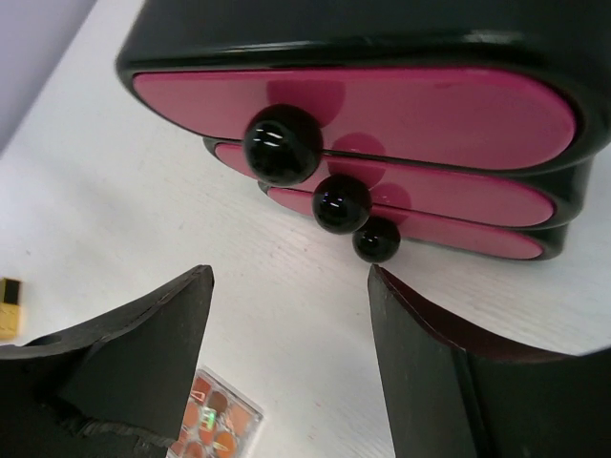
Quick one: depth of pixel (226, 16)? Approximately 0.118m
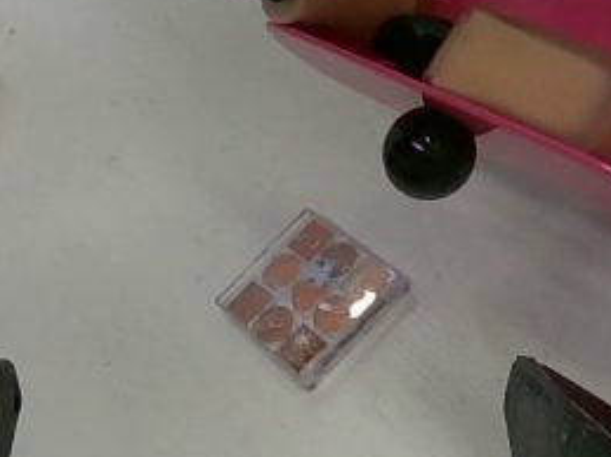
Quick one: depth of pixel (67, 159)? Approximately 0.575m
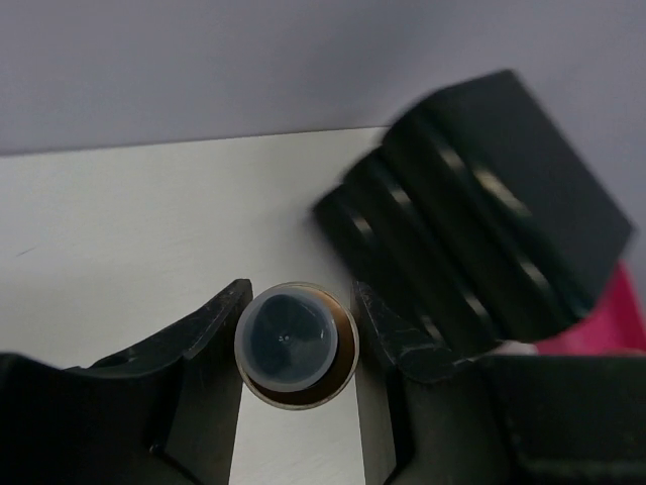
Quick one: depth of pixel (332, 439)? Approximately 0.334m
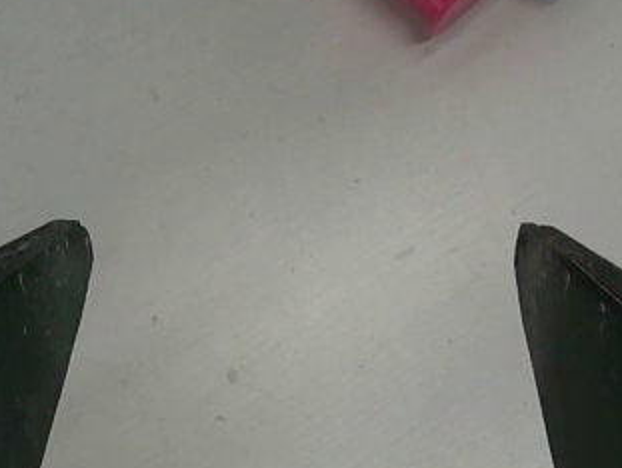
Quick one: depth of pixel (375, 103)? Approximately 0.417m
